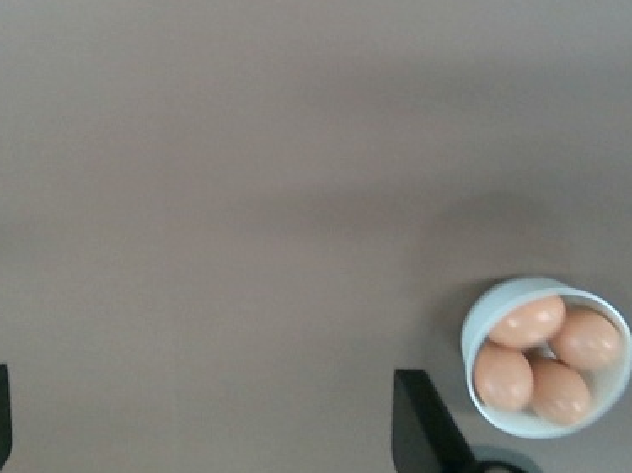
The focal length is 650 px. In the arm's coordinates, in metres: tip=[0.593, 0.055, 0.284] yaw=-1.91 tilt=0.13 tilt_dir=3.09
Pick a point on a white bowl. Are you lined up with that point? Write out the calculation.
White bowl: pixel (607, 382)
Spot straight below the gripper: (214, 133)
Error right in the picture ≈ 0.283 m
Error up in the picture ≈ -0.186 m
Picture right, in the arm's axes = (cos(yaw), sin(yaw)) = (cos(-1.91), sin(-1.91)) = (-0.333, -0.943)
Picture up, in the arm's axes = (-sin(yaw), cos(yaw)) = (0.943, -0.333)
Move = error right * picture right + error up * picture up = 0.283 * (-0.333, -0.943) + (-0.186) * (0.943, -0.333) = (-0.270, -0.205) m
New position = tip + move = (0.593, 0.055) + (-0.270, -0.205) = (0.323, -0.150) m
Length of the move = sqrt((-0.270)^2 + (-0.205)^2) = 0.339 m
Lined up (within 0.02 m)? 0.339 >= 0.02, so no
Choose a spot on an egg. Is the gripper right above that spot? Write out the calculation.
Egg: pixel (536, 320)
Spot straight below the gripper: (214, 133)
Error right in the picture ≈ 0.222 m
Error up in the picture ≈ -0.131 m
Picture right, in the arm's axes = (cos(yaw), sin(yaw)) = (cos(-1.91), sin(-1.91)) = (-0.333, -0.943)
Picture up, in the arm's axes = (-sin(yaw), cos(yaw)) = (0.943, -0.333)
Move = error right * picture right + error up * picture up = 0.222 * (-0.333, -0.943) + (-0.131) * (0.943, -0.333) = (-0.197, -0.166) m
New position = tip + move = (0.593, 0.055) + (-0.197, -0.166) = (0.396, -0.111) m
Length of the move = sqrt((-0.197)^2 + (-0.166)^2) = 0.258 m
Lined up (within 0.02 m)? 0.258 >= 0.02, so no
